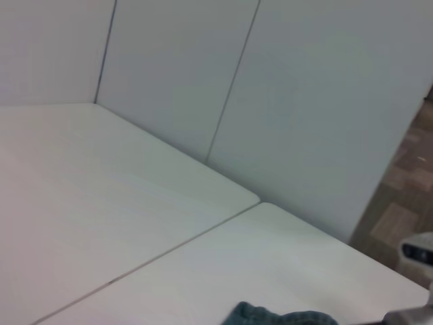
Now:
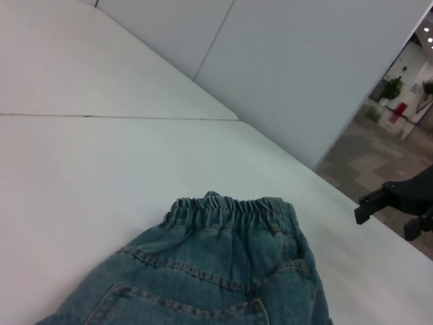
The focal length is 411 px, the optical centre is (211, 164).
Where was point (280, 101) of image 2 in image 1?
[299, 174]
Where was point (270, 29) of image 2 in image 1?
[274, 104]
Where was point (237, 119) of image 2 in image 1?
[258, 201]
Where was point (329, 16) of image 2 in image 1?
[334, 86]
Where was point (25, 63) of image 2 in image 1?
[39, 227]
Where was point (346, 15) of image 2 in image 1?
[351, 83]
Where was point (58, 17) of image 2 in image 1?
[60, 134]
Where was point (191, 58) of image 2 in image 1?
[199, 140]
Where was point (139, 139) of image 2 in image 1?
[169, 291]
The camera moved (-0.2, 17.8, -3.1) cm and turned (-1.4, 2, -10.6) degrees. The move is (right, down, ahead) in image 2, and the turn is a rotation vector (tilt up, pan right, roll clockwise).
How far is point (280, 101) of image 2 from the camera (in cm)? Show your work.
Same point in image 1: (299, 174)
Lens distortion: small
Without the rotation = (299, 174) rotated by (1.4, -2, 10.6) degrees = (282, 179)
Shift in y = 179 - 101 = 78 px
Pixels from centre = 179 - 164 = 15 px
Depth = (focal length × move down - pixels from centre × move ahead) / shift = (411 × 17.8 - 15 × (-3.1)) / 78 = (7315.8 - (-46.5)) / 78 = 7362.3 / 78 = 94.4 cm
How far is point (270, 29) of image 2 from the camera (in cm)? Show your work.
Same point in image 1: (274, 104)
Lens distortion: small
Without the rotation = (274, 104) rotated by (1.4, -2, 10.6) degrees = (271, 105)
Shift in y = 105 - 29 = 76 px
Pixels from centre = 105 - 164 = -59 px
Depth = (focal length × move down - pixels from centre × move ahead) / shift = (411 × 17.8 - (-59) × (-3.1)) / 76 = (7315.8 - 182.9) / 76 = 7132.9 / 76 = 93.9 cm
